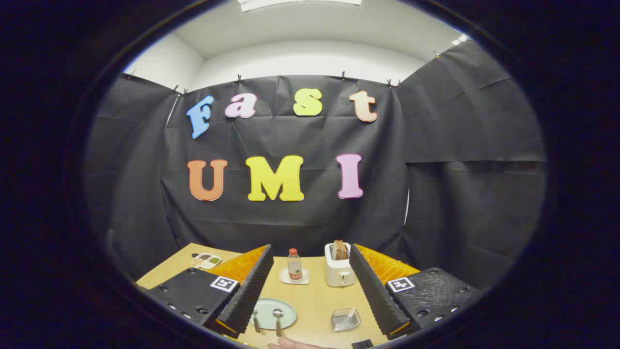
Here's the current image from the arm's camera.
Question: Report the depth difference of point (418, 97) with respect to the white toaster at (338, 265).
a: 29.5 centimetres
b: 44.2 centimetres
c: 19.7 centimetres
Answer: c

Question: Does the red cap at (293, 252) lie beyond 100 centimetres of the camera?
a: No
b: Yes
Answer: a

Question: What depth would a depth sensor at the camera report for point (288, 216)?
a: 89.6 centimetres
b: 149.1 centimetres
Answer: a

